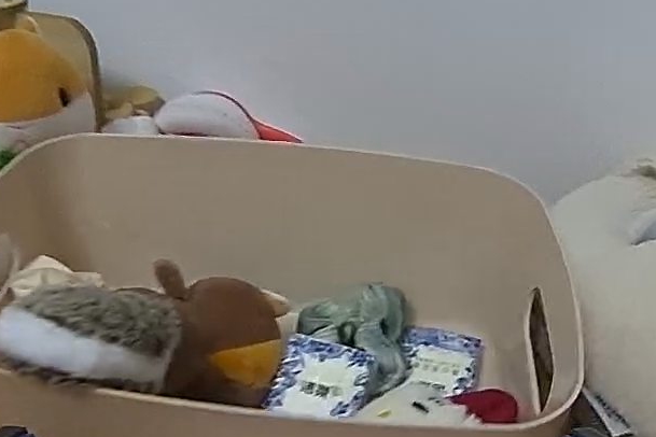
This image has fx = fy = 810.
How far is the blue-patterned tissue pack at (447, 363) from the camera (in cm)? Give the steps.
Actual size ≈ 4.3 cm
Edge pixels: (405, 355), (477, 370)
Apparent size = √((477 - 405)² + (370 - 355)²) = 74 px
Distance = focal length · actual size / apparent size = 810 · 4.3 / 74 = 47.1 cm
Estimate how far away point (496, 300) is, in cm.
45.5
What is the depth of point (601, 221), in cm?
45.5
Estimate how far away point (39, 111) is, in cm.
44.7
